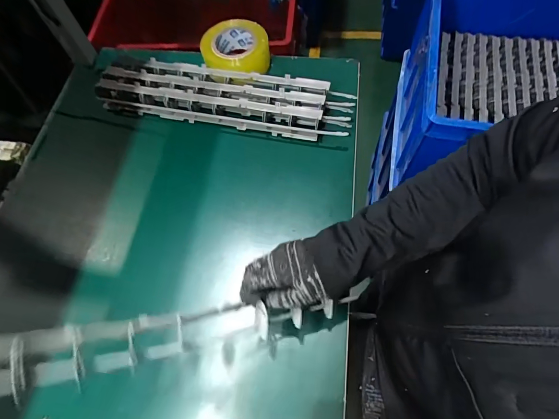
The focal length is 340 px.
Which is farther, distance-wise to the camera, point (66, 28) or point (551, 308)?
point (66, 28)

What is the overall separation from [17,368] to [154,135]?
434 millimetres

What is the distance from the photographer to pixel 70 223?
56.3cm

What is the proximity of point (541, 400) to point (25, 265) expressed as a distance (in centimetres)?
64.7

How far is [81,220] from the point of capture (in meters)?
0.567

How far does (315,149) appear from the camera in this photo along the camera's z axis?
1.976 ft

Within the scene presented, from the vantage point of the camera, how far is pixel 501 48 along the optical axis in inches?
35.64

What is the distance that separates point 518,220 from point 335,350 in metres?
0.304

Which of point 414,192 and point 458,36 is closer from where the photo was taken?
point 414,192

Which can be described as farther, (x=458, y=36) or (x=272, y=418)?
(x=458, y=36)

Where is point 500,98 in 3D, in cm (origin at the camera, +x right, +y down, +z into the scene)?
(54.6, -27.5, 82.9)

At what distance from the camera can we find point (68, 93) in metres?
0.693

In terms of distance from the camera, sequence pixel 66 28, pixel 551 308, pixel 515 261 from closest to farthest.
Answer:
pixel 551 308, pixel 515 261, pixel 66 28

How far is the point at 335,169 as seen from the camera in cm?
58.4

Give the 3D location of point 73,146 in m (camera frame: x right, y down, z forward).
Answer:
(-0.392, -0.120, 0.637)

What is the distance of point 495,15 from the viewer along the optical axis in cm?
89.9

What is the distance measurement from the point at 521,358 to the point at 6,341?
40.7cm

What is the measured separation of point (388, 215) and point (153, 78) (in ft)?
1.663

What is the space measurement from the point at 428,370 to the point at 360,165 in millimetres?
1227

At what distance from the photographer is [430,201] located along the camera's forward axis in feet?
1.212

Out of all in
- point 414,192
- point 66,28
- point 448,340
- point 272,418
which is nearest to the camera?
point 448,340

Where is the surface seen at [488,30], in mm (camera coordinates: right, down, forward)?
(579, -495, 927)

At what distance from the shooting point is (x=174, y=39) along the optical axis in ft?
6.078
